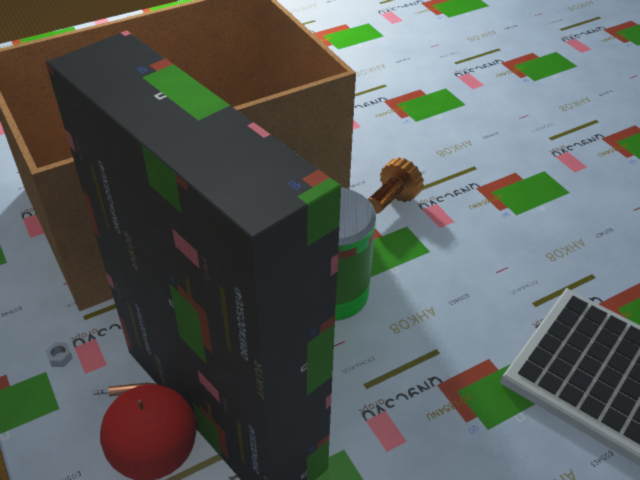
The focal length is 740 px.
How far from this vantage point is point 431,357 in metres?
0.666

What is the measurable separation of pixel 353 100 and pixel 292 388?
0.336 metres

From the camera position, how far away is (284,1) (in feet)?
3.702

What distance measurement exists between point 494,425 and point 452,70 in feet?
1.785

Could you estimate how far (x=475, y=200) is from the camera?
2.675 ft

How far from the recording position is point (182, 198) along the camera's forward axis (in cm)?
38.8

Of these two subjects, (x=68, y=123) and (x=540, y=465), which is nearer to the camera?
(x=68, y=123)

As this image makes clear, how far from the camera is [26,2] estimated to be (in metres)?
2.786

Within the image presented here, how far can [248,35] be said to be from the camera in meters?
0.833

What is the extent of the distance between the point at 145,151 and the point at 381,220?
0.427 m

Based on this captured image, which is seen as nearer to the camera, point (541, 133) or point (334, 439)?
point (334, 439)

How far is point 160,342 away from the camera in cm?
56.3

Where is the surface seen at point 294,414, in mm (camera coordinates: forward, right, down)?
(486, -17, 115)

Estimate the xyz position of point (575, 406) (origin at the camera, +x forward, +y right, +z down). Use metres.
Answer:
(0.615, 0.214, 0.139)

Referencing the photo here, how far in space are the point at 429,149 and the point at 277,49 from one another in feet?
0.708

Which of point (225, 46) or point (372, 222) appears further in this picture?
point (225, 46)

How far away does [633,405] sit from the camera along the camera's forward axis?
614 millimetres
